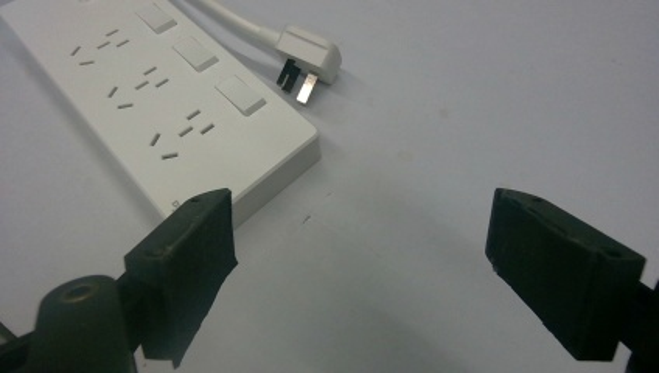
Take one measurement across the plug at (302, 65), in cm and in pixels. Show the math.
Physical size ≈ 3.5 cm
Opposite edges: (282, 55), (333, 81)
Apparent size = √((333 - 282)² + (81 - 55)²) = 57 px
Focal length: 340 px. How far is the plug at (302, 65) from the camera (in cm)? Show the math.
Distance from the camera = focal length · physical size / apparent size = 340 · 3.5 / 57 = 20.9 cm
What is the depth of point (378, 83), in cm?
22.6
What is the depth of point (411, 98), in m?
0.22
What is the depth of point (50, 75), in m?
0.19
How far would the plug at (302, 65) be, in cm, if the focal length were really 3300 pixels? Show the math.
Distance from the camera = focal length · physical size / apparent size = 3300 · 3.5 / 57 = 202.6 cm
